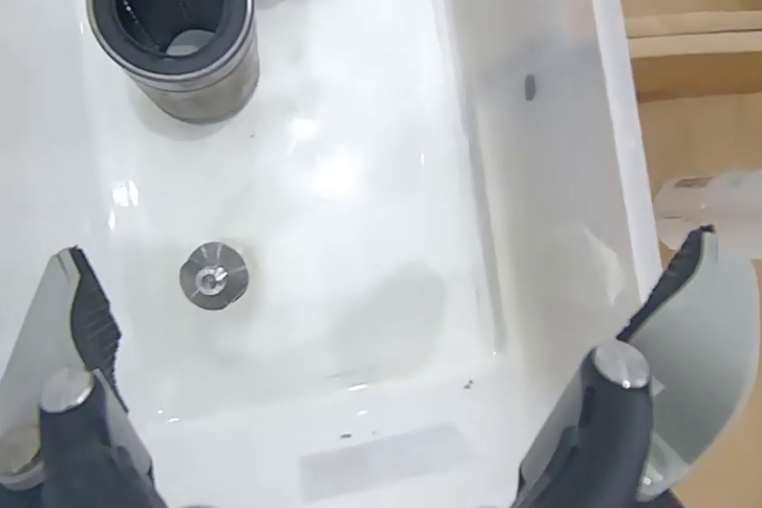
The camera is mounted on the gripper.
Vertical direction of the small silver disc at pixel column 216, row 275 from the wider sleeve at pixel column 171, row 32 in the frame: down
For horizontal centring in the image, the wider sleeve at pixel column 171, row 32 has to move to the right.
